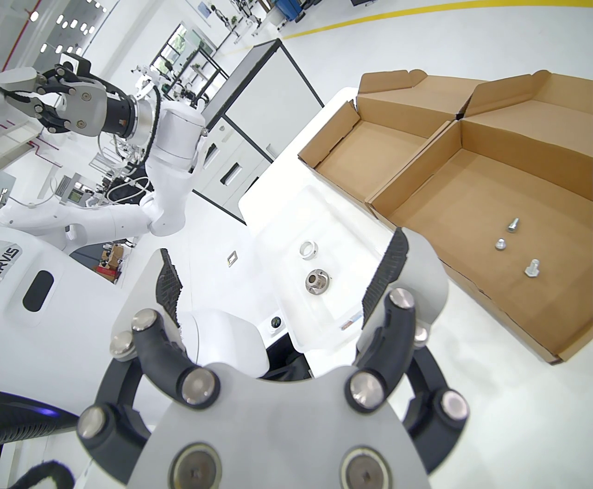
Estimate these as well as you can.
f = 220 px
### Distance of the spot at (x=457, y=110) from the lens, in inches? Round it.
About 15 inches

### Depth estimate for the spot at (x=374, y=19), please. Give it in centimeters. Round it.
About 226 centimeters

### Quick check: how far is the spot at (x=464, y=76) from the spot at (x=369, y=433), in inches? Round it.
About 76 inches

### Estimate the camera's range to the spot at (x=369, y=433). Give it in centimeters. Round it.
About 5 centimeters

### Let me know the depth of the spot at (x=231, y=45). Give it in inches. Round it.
About 189 inches

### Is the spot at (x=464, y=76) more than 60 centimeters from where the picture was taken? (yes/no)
Yes

